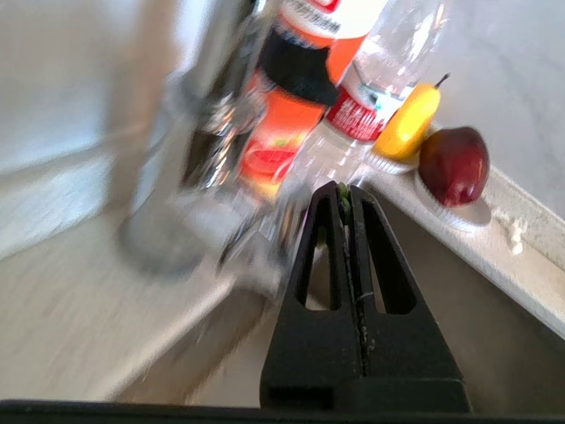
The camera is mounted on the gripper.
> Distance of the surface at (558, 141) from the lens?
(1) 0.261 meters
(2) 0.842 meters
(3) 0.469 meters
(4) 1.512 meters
3
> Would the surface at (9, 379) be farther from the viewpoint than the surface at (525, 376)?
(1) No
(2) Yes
1
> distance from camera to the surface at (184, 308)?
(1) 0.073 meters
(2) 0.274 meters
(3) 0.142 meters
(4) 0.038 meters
2
